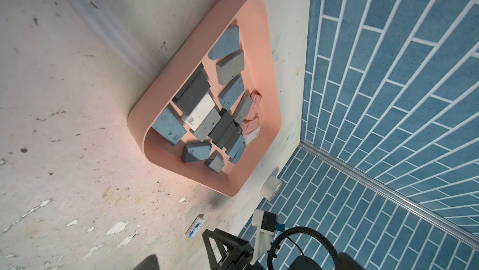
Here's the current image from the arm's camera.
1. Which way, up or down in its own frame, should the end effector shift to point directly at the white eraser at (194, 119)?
up
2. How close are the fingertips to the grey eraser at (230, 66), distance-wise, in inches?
~8 in
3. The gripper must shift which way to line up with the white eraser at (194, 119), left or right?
left
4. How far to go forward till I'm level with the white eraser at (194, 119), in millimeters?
~158 mm
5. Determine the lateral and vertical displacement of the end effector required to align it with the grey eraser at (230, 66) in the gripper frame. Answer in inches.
left: 1 in / up: 3 in
